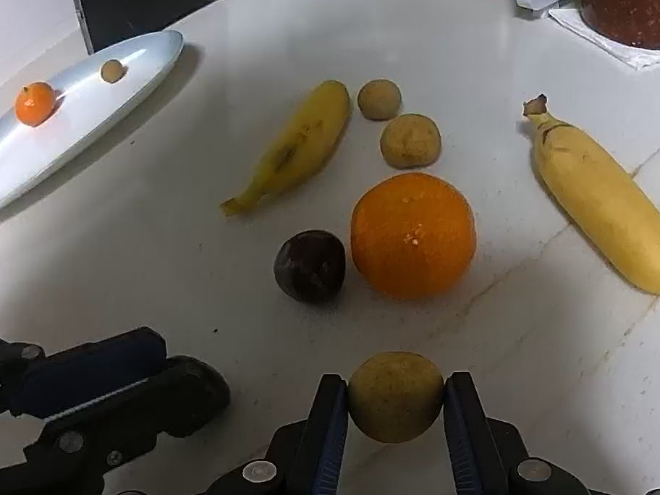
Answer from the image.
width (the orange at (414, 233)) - 4.4 cm.
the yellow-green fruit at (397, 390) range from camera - 11.4 cm.
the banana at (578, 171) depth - 16.6 cm.
